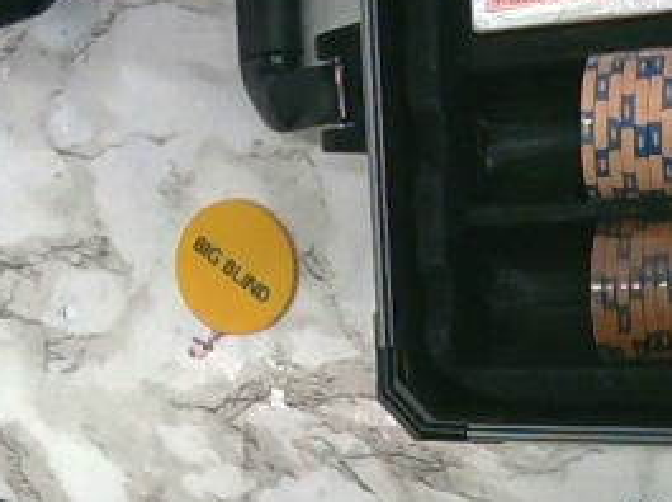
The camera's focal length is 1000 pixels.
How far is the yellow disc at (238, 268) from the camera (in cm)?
35.6
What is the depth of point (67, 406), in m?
0.398
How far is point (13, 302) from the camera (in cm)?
39.8
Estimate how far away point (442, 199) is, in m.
0.283
